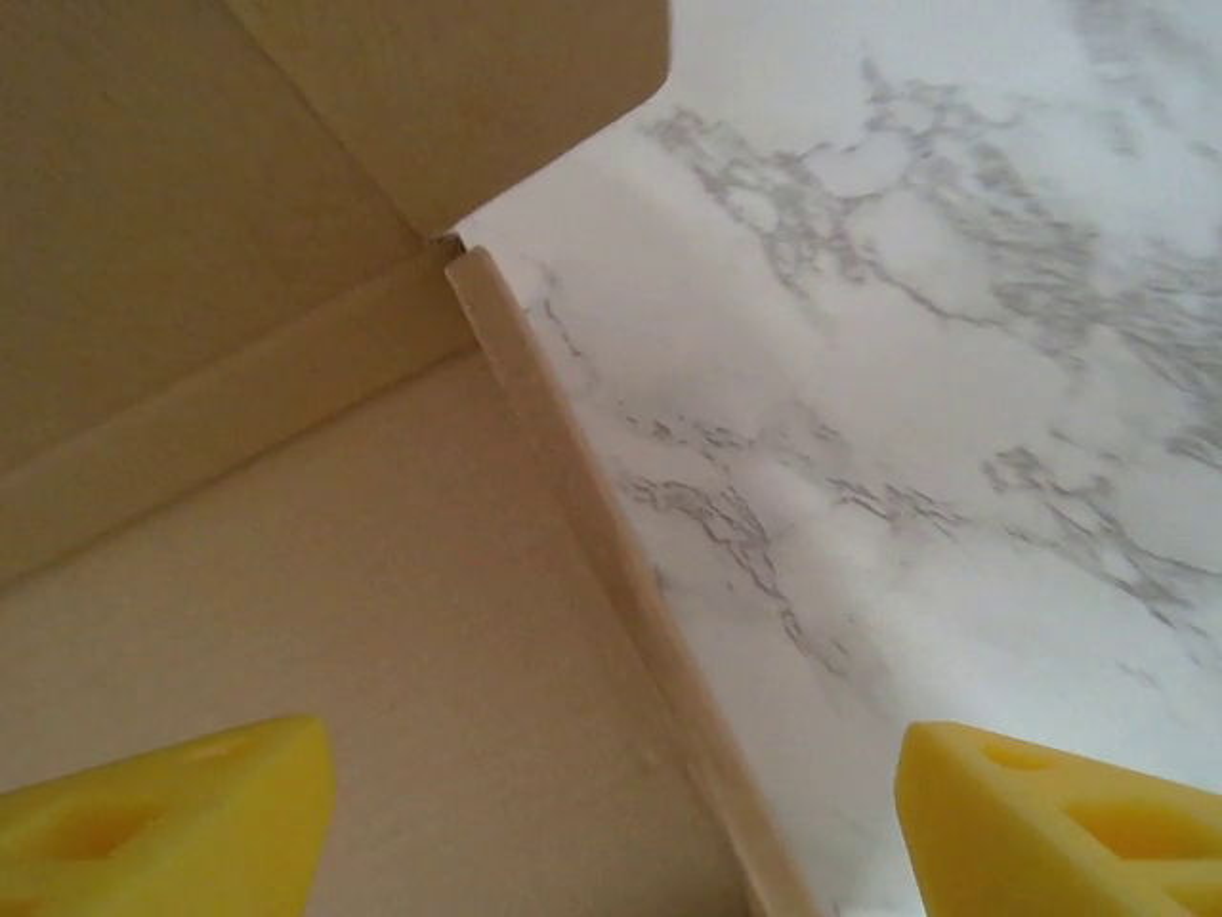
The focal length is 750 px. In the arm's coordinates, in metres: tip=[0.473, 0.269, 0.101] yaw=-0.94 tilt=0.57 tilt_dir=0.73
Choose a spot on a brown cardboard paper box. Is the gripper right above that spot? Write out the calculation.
Brown cardboard paper box: at (312, 310)
Where the gripper would land: (640, 667)
Error right in the picture: about -0.058 m
Error up in the picture: about 0.070 m
Picture right, in the arm's axes = (cos(yaw), sin(yaw)) = (cos(-0.94), sin(-0.94)) = (0.590, -0.808)
Picture up, in the arm's axes = (-sin(yaw), cos(yaw)) = (0.808, 0.590)
Move = error right * picture right + error up * picture up = -0.058 * (0.590, -0.808) + 0.070 * (0.808, 0.590) = (0.022, 0.088) m
Target = tip + move = (0.473, 0.269) + (0.022, 0.088) = (0.495, 0.357) m
Distance to move = sqrt(0.022^2 + 0.088^2) = 0.091 m
Lined up (within 0.02 m)? 0.091 >= 0.02, so no
